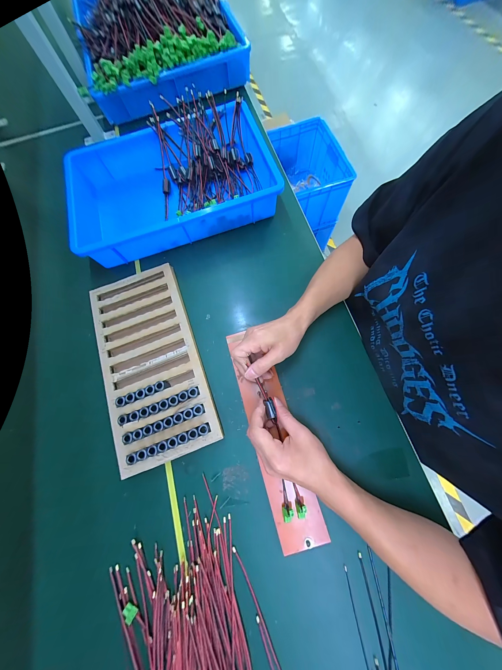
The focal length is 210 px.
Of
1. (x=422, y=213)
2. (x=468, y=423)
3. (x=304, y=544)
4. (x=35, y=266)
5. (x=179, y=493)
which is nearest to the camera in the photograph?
(x=468, y=423)

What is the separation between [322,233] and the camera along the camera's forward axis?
1.06 meters

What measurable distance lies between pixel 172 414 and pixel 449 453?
0.38 meters

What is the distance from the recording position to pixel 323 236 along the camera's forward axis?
3.594 ft

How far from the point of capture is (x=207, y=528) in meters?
0.33

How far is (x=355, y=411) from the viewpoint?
36.4cm

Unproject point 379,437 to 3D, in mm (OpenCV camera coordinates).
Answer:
(211, 169, 352)

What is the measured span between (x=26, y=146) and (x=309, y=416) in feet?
3.15

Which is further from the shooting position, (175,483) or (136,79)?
(136,79)

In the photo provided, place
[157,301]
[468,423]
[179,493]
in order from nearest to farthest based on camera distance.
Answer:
1. [468,423]
2. [179,493]
3. [157,301]

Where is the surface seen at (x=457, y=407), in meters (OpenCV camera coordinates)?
(0.213, 0.075, 0.219)

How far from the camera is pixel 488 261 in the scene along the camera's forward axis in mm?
175

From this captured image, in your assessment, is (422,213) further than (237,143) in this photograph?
No

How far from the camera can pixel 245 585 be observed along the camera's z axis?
31.0 cm

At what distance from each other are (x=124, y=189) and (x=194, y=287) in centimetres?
33.1

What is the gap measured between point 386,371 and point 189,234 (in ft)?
1.47

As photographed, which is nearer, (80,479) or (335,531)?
(335,531)

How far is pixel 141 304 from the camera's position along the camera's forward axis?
42.1cm

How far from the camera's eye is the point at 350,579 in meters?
0.30

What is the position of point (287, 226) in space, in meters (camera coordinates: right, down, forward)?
(0.081, -0.242, 0.474)

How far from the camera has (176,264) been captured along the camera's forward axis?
18.09 inches

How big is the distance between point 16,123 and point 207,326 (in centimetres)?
88.9

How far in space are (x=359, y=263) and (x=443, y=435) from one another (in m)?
0.27
